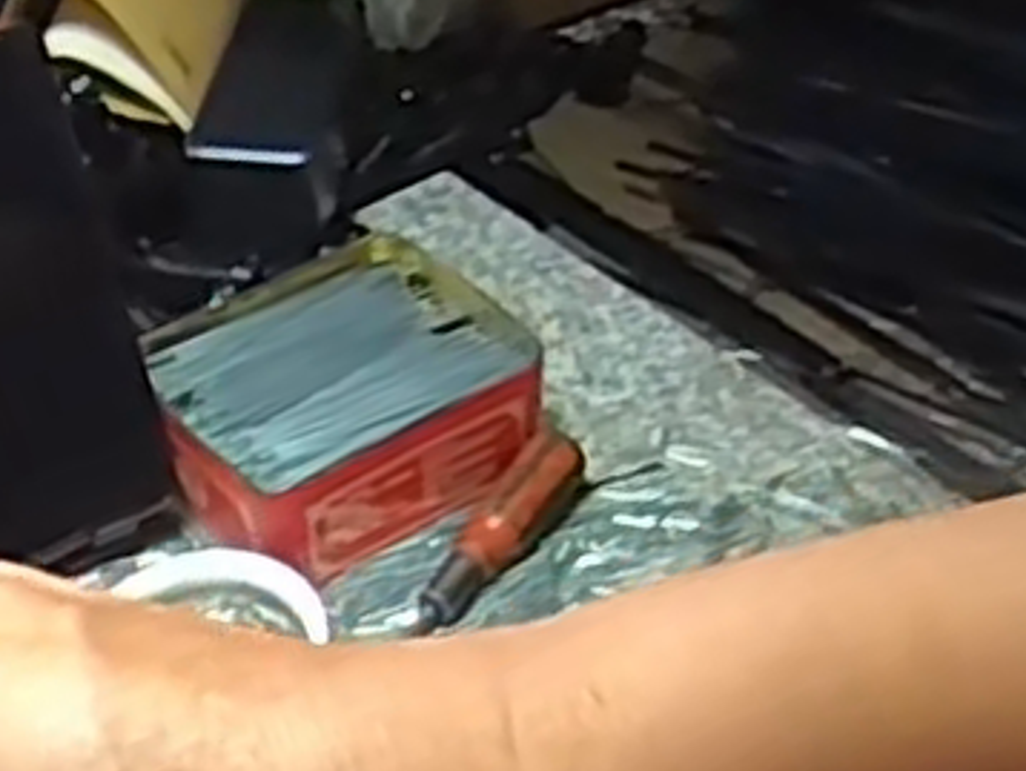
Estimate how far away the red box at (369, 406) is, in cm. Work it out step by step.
Edge pixels: (185, 501), (538, 340)
Real size ≈ 13.7 cm
Apparent size = sqrt((538 - 185)^2 + (501 - 340)^2) = 388 px
Focal length ≈ 1780 px
Depth = focal length * real size / apparent size = 1780 * 13.7 / 388 = 62.9 cm
